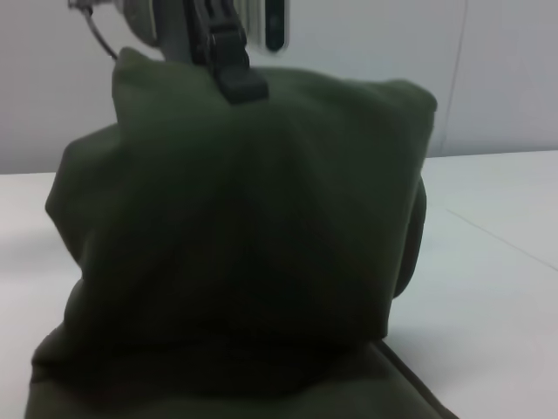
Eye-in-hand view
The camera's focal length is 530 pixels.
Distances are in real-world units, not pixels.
The distance separating the point at <485, 197> and the point at <502, 143> is roughly 34.0 cm.
The distance separating the point at <321, 21> and the point at <464, 214> is roughly 39.3 cm.
The distance separating the point at <368, 26> and the point at <497, 68> is roughly 27.4 cm.
From where the picture was taken, the point at <497, 68> is about 97.8 cm away.
The photo places the point at <368, 26> at a depth of 88.0 cm.
Along the camera's viewing axis, the point at <321, 21> is 85.5 cm out.
Of the point at <485, 197> and the point at <502, 143>, the shallower in depth is the point at <485, 197>.
In camera coordinates, the point at <323, 47> has a depth of 87.2 cm.
